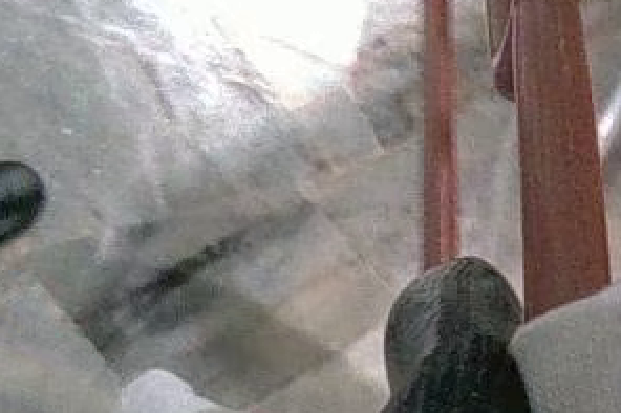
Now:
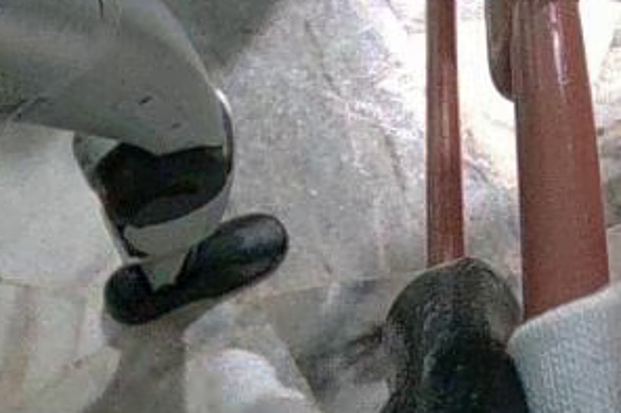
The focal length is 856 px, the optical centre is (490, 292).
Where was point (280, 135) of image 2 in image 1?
[16, 69]
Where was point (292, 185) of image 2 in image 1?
[41, 125]
